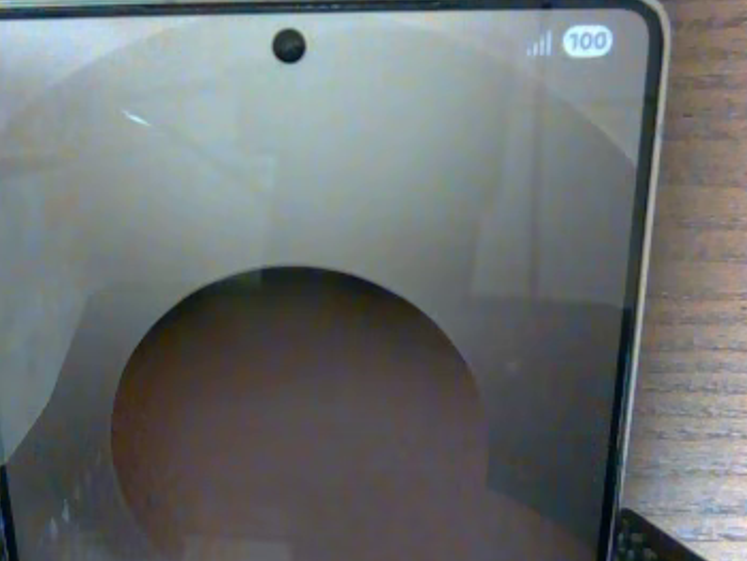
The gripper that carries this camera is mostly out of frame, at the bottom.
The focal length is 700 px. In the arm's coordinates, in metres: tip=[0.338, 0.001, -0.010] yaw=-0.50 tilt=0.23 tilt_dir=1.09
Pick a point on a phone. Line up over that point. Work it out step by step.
Phone: pixel (306, 188)
Where the gripper would land: (316, 549)
Gap right in the picture ≈ -0.002 m
Gap up in the picture ≈ 0.049 m
Picture right, in the arm's axes = (cos(yaw), sin(yaw)) = (cos(-0.50), sin(-0.50)) = (0.878, -0.479)
Picture up, in the arm's axes = (-sin(yaw), cos(yaw)) = (0.479, 0.878)
Move = gap right × picture right + gap up × picture up = -0.002 × (0.878, -0.479) + 0.049 × (0.479, 0.878) = (0.022, 0.044) m
Goal = tip + move = (0.338, 0.001) + (0.022, 0.044) = (0.360, 0.045) m
Distance to move = √(0.022² + 0.044²) = 0.049 m
Lined up to begin with (within 0.02 m)? 0.049 ≥ 0.02, so no
